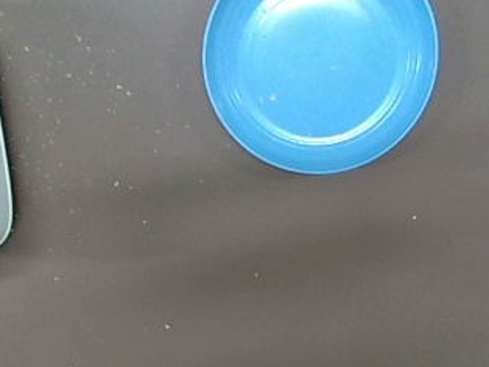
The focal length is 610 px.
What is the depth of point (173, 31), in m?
0.530
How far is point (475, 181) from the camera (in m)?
0.562
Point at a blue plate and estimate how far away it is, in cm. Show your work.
Location: (323, 36)
Edges: (203, 54), (438, 54)
Size in the image = 438 − 203 = 235 px
Real size ≈ 19.9 cm
Distance = focal length × real size ÷ size in the image = 610 × 19.9 ÷ 235 = 51.7 cm
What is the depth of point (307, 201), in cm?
57.1
